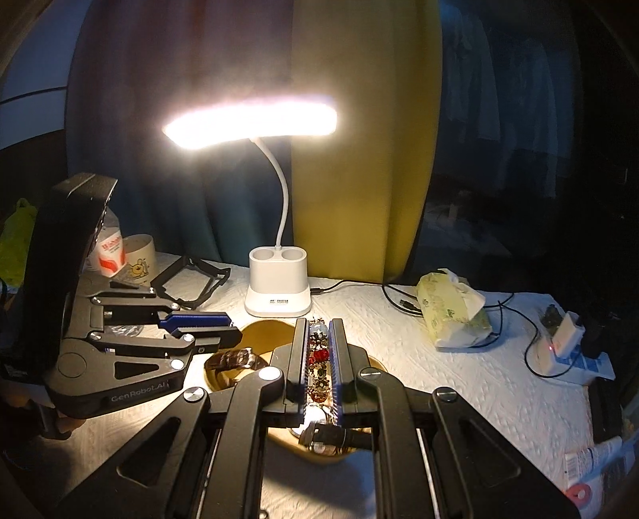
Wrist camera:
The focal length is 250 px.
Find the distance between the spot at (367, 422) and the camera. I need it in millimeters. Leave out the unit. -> 65
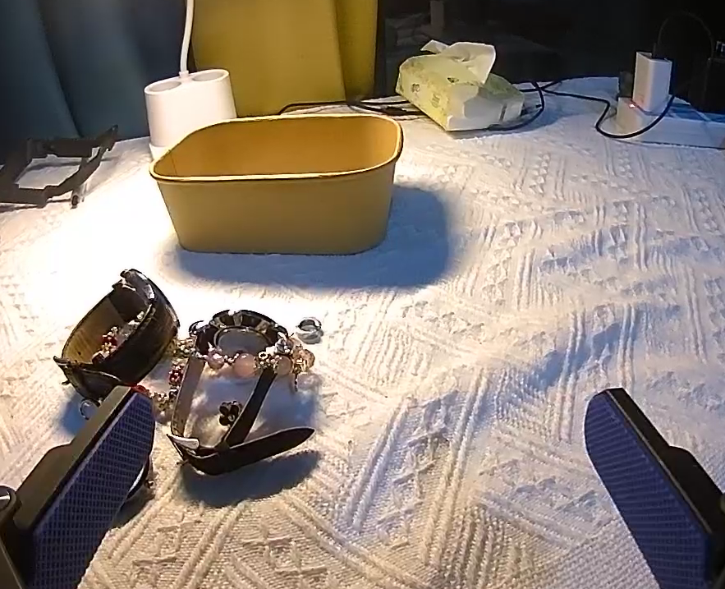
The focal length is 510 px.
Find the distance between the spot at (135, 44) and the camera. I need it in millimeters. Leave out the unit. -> 475
